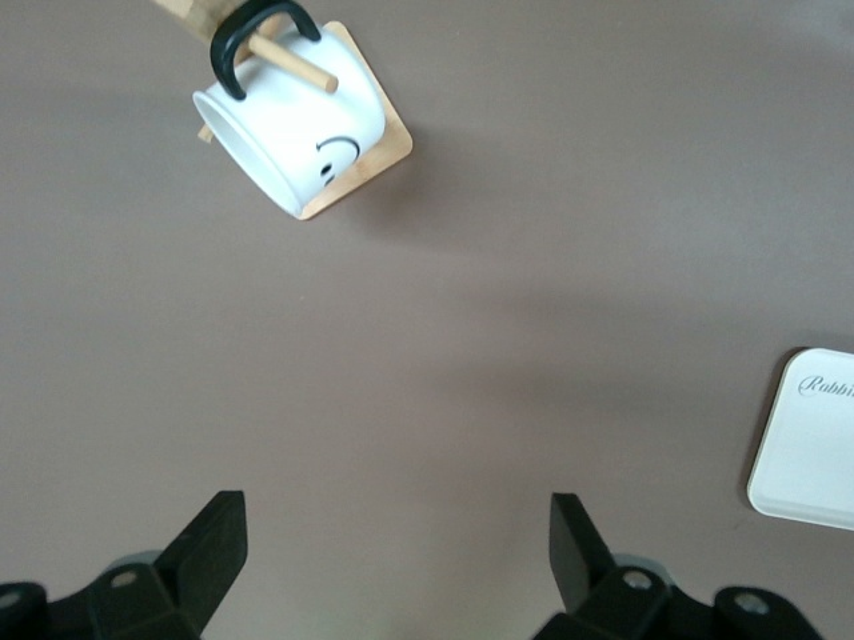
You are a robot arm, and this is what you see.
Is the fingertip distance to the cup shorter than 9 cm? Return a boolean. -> False
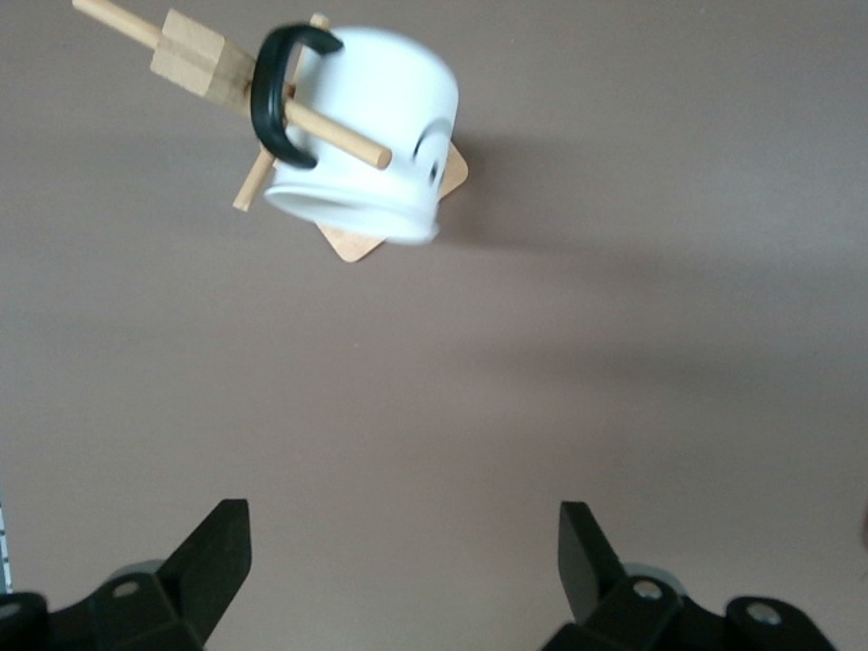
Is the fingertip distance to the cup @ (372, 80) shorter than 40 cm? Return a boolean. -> True
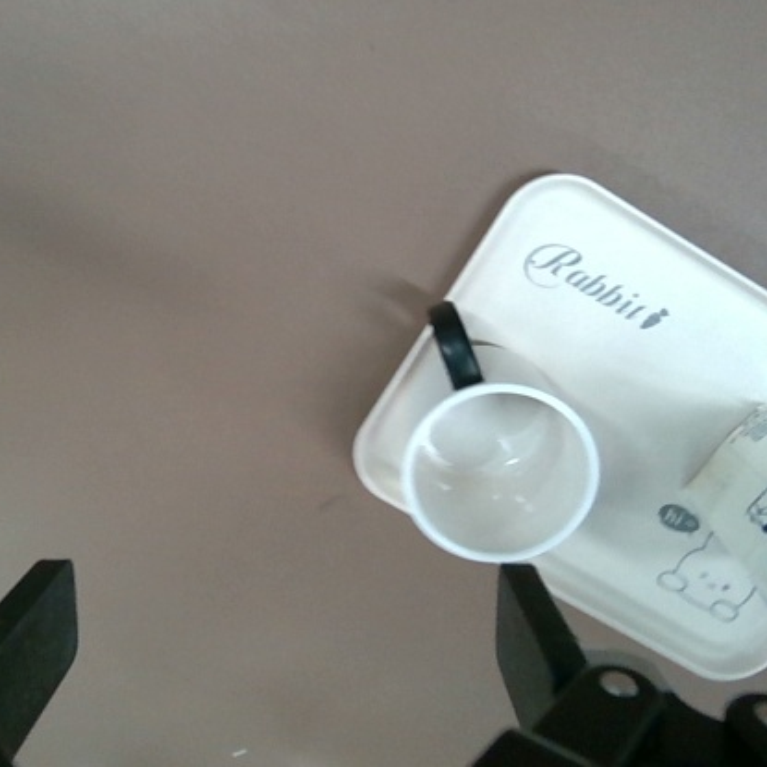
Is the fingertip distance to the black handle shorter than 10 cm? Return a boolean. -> False
